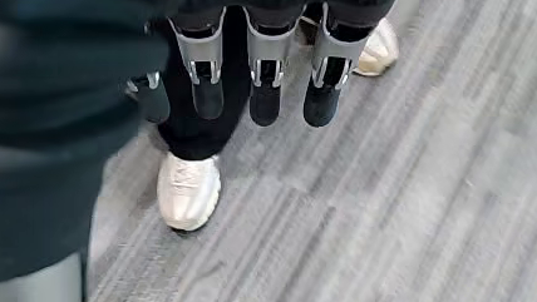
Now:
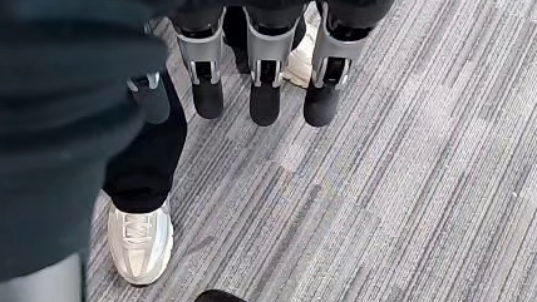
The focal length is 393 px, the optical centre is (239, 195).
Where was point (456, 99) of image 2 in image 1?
[479, 112]
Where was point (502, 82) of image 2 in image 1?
[530, 92]
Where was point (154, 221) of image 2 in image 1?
moved
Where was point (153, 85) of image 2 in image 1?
on the gripper
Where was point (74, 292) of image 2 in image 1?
on the gripper
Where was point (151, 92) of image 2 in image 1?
on the gripper
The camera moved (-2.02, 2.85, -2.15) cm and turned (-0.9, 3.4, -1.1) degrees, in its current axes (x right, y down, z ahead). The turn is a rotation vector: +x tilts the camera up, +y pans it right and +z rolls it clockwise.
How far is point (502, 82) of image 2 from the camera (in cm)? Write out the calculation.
Match in image 1: (530, 92)
Lens distortion: small
With the camera's turn undone = (530, 92) rotated by (0.9, -3.4, 1.1) degrees = (498, 95)
Disparity in y = 95 − 82 = 13 px
Pixels from centre = 95 − 195 = -100 px
Depth = (focal length × move down − pixels from centre × move ahead) ÷ disparity = (393 × 2.85 − (-100) × (-2.15)) ÷ 13 = (1120.05 − 215) ÷ 13 = 905.05 ÷ 13 = 69.6 cm
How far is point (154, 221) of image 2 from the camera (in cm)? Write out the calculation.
Match in image 1: it moved, so can't triangulate
Depth ≈ 59.9 cm
